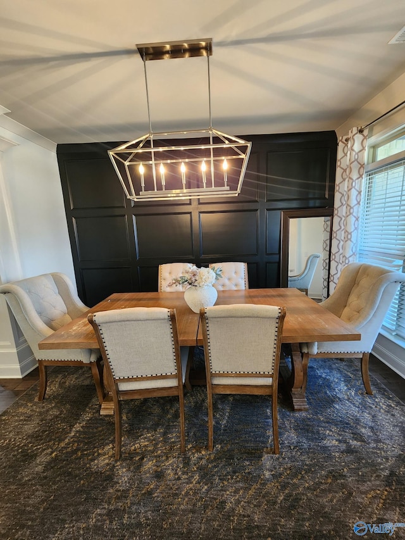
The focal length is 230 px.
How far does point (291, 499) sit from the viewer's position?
4.00 ft

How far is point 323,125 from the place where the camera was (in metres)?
2.88

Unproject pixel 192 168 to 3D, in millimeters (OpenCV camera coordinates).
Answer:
(-133, -1374, 3162)

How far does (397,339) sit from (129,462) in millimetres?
2574

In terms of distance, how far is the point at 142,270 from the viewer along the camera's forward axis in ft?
11.4

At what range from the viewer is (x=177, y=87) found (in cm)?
197

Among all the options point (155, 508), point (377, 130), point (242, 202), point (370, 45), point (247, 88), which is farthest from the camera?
point (242, 202)

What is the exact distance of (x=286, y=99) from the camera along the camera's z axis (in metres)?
2.22

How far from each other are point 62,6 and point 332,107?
244 centimetres

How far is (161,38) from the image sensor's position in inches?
57.7

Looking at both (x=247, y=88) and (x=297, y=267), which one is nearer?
(x=247, y=88)

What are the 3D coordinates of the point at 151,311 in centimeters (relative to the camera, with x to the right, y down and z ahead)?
(-27, 22, 125)

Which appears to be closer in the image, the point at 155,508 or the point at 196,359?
the point at 155,508

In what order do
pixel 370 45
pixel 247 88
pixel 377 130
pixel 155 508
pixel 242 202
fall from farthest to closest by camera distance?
pixel 242 202 → pixel 377 130 → pixel 247 88 → pixel 370 45 → pixel 155 508

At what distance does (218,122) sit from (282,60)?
1.08 meters

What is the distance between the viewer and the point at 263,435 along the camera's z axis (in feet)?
5.24

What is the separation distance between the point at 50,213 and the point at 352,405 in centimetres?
382

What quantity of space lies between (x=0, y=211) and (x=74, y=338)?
1743 millimetres

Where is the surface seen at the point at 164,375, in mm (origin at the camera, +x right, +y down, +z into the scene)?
(-236, 649, 1438)

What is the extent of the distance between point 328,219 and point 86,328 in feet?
10.6

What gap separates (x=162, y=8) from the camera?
1.25 meters

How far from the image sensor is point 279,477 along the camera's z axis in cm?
133

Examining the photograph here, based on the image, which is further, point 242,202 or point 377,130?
point 242,202
